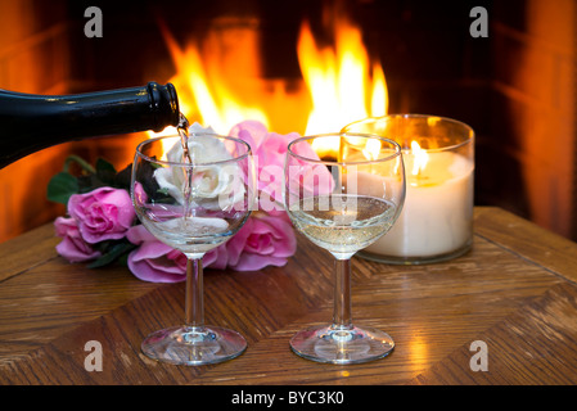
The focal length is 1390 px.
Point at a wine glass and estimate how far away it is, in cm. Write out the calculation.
Position in the image: (343, 226)
Edges: (341, 362), (346, 134)
Size in pixels = sqrt((346 - 341)**2 + (362 - 134)**2) = 228 px
Real size ~ 15.3 cm
Depth = focal length * real size / size in pixels = 1390 * 15.3 / 228 = 93.3 cm
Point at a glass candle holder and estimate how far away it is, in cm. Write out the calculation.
Position in the image: (428, 189)
Edges: (427, 116), (428, 262)
Size in pixels = sqrt((428 - 427)**2 + (262 - 116)**2) = 146 px
Real size ~ 11.6 cm
Depth = focal length * real size / size in pixels = 1390 * 11.6 / 146 = 110.4 cm
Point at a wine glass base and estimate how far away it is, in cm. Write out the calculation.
Position in the image: (193, 344)
Edges: (140, 347), (246, 344)
Size in pixels = sqrt((246 - 140)**2 + (347 - 344)**2) = 106 px
Real size ~ 7.1 cm
Depth = focal length * real size / size in pixels = 1390 * 7.1 / 106 = 93.1 cm
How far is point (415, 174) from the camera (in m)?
1.092
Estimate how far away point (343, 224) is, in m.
0.924
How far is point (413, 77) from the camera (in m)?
1.631
